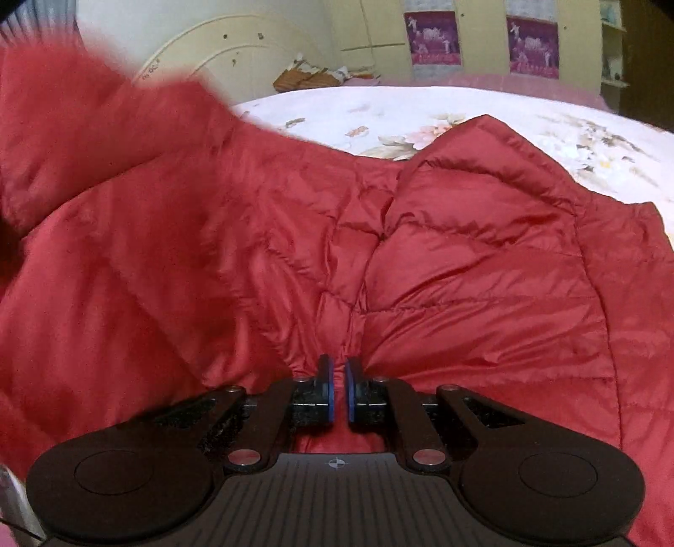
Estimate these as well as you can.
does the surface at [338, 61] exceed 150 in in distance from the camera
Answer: No.
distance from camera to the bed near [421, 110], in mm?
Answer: 399 mm.
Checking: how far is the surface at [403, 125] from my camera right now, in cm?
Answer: 36.6 cm.
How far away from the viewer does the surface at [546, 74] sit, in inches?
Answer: 56.3 in.
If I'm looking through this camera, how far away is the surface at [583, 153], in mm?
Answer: 259 mm.
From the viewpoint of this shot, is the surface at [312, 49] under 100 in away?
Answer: Yes.
